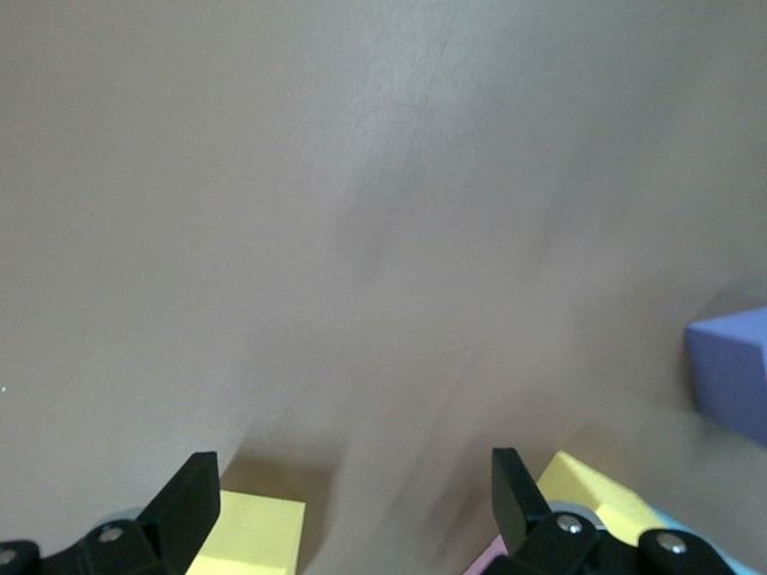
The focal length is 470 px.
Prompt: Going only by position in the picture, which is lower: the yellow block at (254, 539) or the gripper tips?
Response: the yellow block at (254, 539)

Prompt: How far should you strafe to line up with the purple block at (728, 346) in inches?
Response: right by 7.9

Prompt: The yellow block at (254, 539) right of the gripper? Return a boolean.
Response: false

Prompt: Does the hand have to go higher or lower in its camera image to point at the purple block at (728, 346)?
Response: up

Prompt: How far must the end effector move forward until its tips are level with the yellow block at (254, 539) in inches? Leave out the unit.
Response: 3.1

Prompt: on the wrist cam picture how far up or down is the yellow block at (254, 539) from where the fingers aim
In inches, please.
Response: down by 3.4

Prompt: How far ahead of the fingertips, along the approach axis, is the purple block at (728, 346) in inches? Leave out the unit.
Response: 3.6

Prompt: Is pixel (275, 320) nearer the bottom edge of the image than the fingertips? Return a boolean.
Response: false

